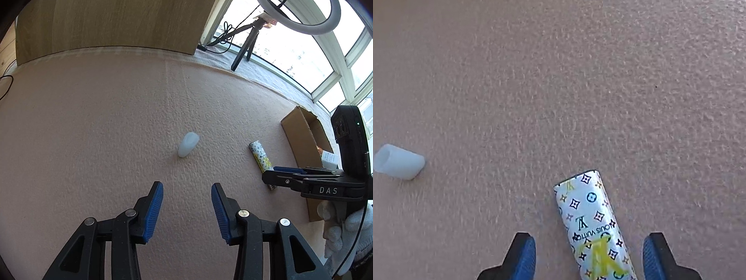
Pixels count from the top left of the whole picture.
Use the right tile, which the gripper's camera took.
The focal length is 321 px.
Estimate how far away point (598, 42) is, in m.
0.17
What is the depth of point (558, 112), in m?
0.17
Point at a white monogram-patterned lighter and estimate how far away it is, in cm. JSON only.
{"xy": [602, 261], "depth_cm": 13.3}
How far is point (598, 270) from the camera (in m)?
0.13
